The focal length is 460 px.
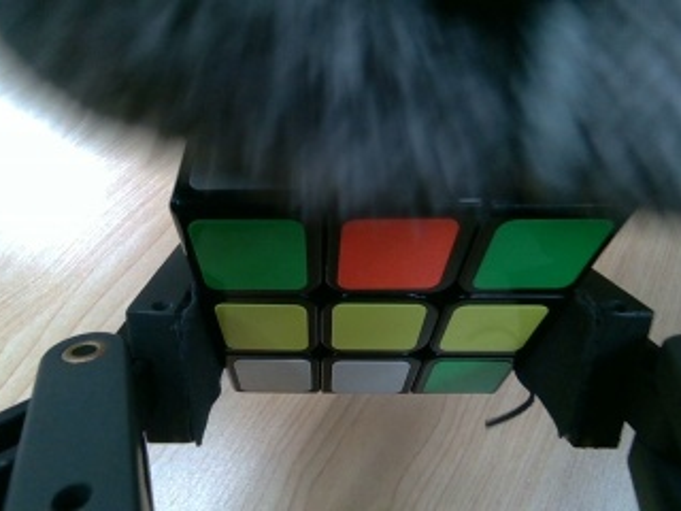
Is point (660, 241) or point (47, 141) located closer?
point (660, 241)

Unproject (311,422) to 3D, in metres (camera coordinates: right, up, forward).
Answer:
(-0.010, -0.055, 0.151)

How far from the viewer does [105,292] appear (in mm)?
178

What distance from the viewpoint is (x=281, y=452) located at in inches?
5.73

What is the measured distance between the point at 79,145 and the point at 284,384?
0.643ft

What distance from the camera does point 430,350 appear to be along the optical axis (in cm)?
8.5

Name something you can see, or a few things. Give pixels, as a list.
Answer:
- puzzle cube [392,290]

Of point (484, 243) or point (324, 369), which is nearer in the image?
point (484, 243)

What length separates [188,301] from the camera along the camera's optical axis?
0.07 metres

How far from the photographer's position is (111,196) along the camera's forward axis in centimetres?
20.7

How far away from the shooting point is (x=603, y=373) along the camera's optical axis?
72mm

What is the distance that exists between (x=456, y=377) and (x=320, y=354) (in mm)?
29

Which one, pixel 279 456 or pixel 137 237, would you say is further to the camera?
pixel 137 237

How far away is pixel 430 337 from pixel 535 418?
0.307 feet

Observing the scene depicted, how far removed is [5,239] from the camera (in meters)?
0.19

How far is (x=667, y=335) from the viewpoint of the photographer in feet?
0.56

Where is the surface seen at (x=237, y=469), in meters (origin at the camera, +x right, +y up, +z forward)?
(-0.032, -0.067, 0.142)
